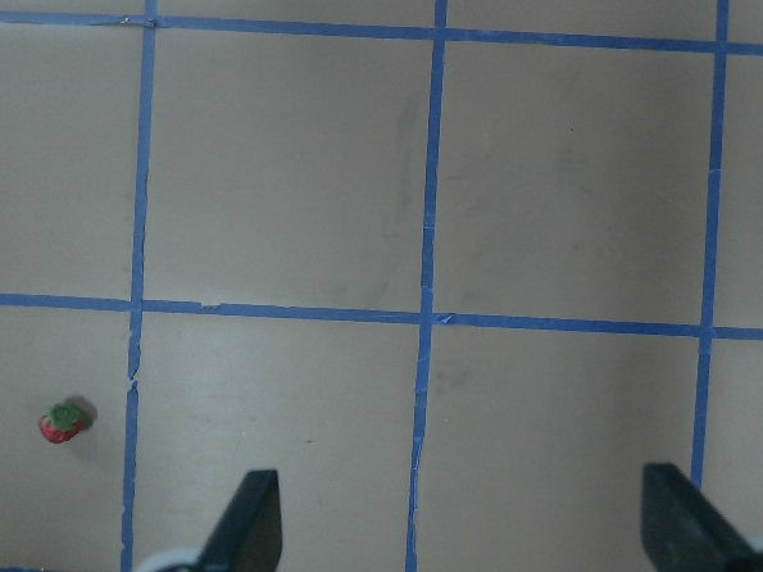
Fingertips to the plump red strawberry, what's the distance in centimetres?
44.0 centimetres

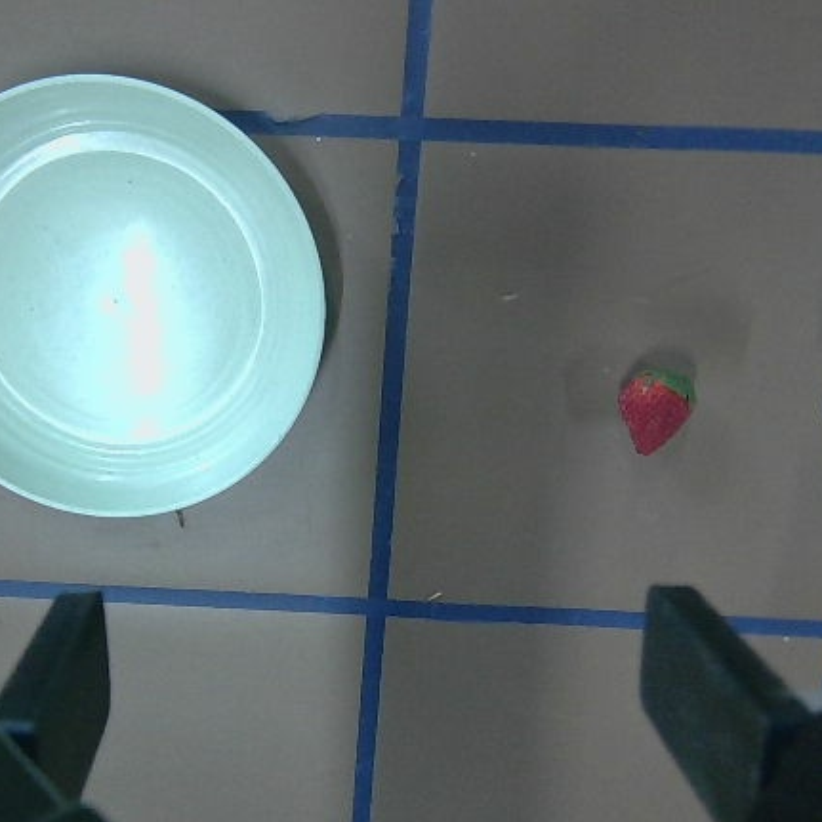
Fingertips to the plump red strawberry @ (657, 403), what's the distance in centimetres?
27.9 centimetres

